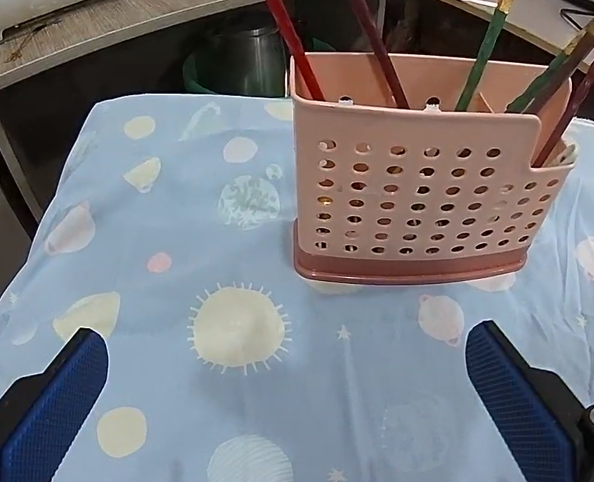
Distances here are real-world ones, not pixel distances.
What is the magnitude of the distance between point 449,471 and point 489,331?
17.2cm

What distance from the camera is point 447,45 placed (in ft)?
2.818

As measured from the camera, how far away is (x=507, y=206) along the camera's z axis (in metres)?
0.262

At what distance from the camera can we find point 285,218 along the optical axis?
0.354 metres

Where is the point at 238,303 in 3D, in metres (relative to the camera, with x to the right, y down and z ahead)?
(-0.039, 0.043, 0.297)

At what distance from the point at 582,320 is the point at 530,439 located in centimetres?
26.5

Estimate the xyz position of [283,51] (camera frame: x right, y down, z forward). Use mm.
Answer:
(-26, -373, 816)

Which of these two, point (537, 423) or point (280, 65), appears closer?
point (537, 423)

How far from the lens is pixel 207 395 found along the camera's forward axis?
25.6cm

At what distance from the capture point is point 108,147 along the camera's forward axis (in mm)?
395

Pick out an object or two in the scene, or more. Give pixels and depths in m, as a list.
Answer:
- tablecloth [154, 307]: 0.292 m

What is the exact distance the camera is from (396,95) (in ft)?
0.829

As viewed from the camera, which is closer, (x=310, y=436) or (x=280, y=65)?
(x=310, y=436)

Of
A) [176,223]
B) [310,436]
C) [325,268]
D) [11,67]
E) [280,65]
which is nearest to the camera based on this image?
[310,436]

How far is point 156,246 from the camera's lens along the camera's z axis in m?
0.329

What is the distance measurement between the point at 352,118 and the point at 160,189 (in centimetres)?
20.5

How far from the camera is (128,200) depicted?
352 millimetres

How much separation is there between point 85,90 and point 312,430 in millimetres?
831
